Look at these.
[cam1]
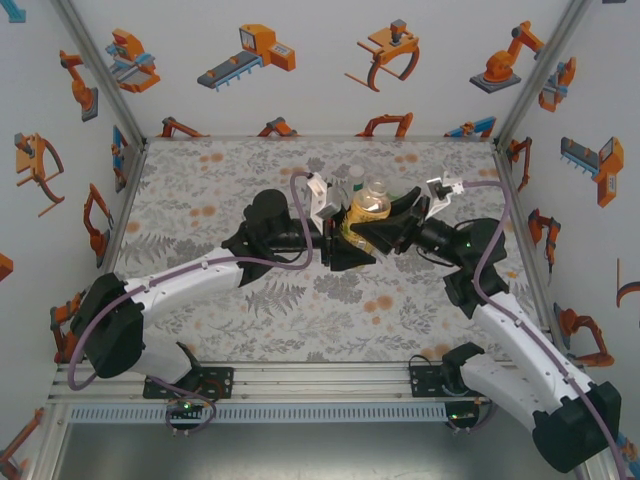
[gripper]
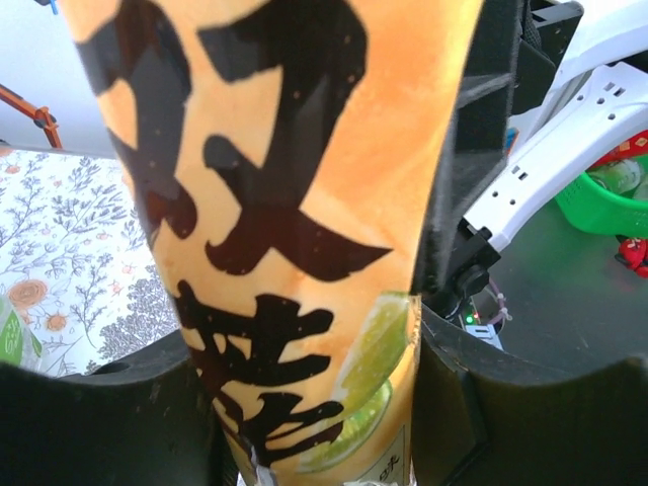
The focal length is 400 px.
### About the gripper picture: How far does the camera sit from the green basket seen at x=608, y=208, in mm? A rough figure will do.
635

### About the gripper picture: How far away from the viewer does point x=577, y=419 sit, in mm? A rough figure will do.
47

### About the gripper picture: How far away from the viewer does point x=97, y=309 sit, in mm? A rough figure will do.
438

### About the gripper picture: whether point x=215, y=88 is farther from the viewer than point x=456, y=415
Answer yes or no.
no

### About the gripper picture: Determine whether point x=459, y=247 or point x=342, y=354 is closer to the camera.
point x=342, y=354

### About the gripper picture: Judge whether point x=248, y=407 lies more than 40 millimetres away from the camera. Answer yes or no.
yes

